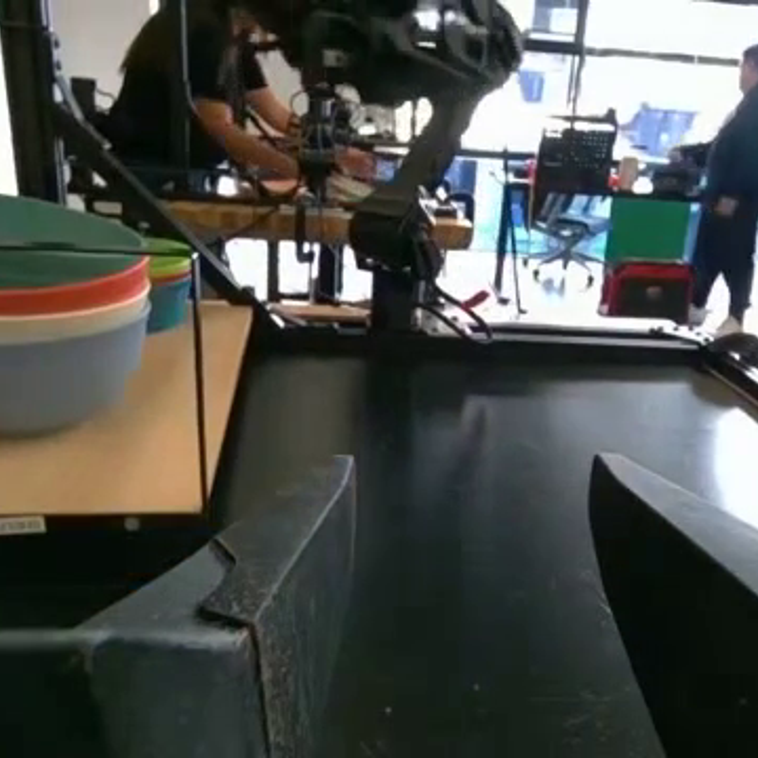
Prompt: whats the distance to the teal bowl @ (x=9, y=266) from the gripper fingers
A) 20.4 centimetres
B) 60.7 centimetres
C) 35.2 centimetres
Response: C)

